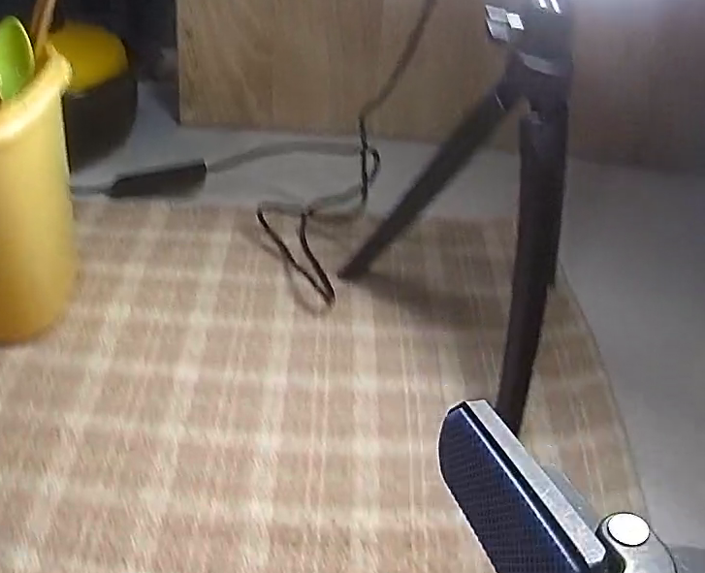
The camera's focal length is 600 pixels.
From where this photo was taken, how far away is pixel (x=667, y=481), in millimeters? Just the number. 285
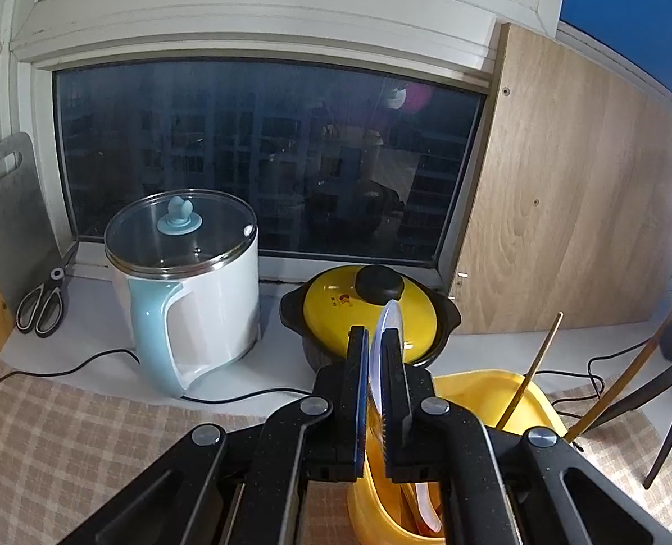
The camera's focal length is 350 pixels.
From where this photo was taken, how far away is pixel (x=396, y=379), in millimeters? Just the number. 88
